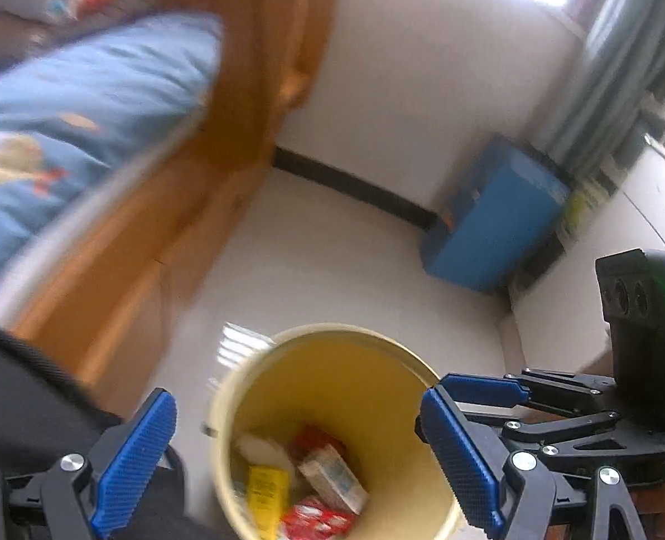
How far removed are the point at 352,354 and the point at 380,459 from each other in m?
0.20

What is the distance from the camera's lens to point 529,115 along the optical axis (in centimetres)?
85.3

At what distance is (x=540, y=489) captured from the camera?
0.182ft

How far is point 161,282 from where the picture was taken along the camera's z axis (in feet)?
1.33

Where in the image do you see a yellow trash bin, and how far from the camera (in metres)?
[409,374], 0.394 metres

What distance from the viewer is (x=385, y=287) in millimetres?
899

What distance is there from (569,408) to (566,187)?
0.86 m

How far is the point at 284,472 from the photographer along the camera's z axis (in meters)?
0.44

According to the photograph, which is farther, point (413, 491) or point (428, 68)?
point (428, 68)

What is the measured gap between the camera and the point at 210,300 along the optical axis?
2.192 feet

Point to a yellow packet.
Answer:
[266, 496]

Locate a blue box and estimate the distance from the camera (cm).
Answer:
[492, 217], 87.0 cm

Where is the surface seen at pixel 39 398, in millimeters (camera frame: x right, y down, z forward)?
(-126, 53, 100)

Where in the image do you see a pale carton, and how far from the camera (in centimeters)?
[333,476], 43.6 centimeters

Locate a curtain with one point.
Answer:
(632,39)

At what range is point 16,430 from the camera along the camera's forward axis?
76 mm

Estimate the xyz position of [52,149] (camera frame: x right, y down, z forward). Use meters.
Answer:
(-0.252, -0.120, 0.224)

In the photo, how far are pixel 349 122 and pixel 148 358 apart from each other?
0.86 metres

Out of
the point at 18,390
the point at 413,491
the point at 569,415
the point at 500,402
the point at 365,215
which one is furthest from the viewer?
the point at 365,215

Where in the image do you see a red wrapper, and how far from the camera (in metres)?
[313, 524], 0.398 metres

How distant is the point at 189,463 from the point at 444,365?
24.22 inches

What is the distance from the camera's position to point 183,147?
1.272ft

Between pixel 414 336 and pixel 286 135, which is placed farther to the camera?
pixel 286 135
